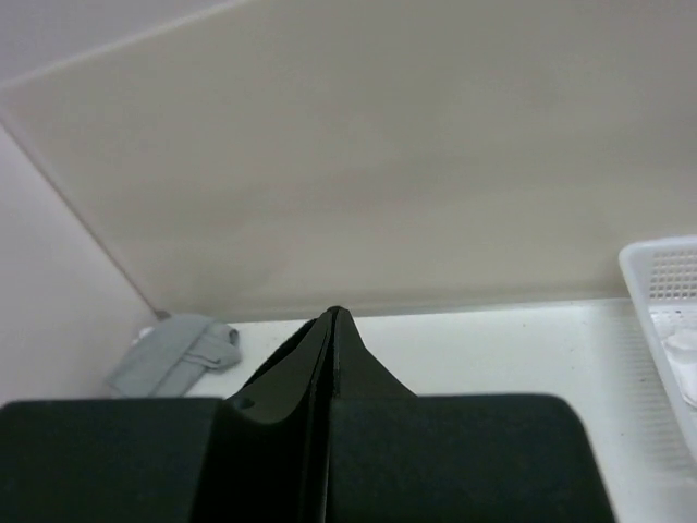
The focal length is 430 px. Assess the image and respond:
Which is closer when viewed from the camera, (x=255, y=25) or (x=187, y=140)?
(x=255, y=25)

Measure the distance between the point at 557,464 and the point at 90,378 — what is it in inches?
40.63

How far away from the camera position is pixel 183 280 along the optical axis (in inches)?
35.99

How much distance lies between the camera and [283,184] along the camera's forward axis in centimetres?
68.3

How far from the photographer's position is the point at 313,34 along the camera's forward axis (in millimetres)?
522

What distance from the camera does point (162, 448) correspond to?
3.2cm

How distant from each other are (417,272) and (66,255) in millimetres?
690

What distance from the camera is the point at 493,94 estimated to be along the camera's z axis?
519mm

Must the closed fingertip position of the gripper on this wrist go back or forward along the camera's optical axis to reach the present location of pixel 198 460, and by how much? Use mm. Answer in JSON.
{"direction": "back", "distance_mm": 118}

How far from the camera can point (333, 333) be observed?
0.399 ft

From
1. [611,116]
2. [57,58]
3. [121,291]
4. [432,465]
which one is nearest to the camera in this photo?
[432,465]

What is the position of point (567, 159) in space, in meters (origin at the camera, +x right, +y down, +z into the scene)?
(0.284, -0.138, 0.554)

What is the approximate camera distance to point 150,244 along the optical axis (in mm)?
859

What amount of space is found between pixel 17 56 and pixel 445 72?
633mm

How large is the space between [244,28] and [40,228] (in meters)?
0.57

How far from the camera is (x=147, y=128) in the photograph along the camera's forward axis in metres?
0.67

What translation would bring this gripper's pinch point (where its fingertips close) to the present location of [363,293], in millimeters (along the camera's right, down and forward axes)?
(29, 34, 667)

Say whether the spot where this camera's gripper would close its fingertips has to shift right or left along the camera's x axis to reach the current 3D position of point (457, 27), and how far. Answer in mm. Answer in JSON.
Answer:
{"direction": "right", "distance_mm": 127}

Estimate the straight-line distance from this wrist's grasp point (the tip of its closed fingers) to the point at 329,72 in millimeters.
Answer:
479

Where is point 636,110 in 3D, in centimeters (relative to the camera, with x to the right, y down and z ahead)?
(33.6, -18.2, 49.7)

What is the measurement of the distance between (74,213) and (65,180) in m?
0.09

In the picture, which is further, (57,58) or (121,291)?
(121,291)

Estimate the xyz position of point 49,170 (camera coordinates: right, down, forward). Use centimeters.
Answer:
(-55.6, -17.5, 78.3)

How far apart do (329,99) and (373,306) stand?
1.334ft

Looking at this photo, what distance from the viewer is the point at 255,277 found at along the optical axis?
853 mm

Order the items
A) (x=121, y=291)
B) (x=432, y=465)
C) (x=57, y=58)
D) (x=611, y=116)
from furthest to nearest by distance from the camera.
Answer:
(x=121, y=291), (x=57, y=58), (x=611, y=116), (x=432, y=465)
